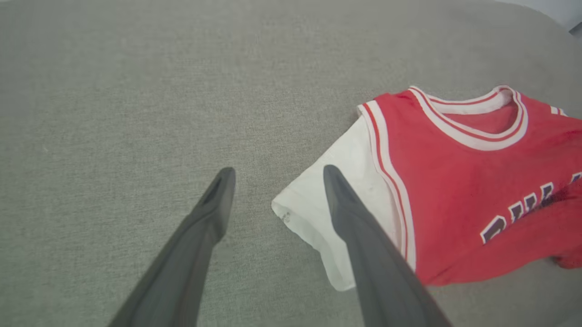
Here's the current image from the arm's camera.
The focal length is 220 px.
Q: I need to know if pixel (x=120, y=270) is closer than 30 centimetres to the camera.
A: yes
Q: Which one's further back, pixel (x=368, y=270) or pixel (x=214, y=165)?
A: pixel (x=214, y=165)
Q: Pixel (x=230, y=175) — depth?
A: around 9.5 centimetres
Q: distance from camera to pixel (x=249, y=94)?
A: around 22.4 centimetres
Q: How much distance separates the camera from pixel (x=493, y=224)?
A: around 17.1 centimetres
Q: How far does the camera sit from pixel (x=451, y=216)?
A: around 17.9 centimetres
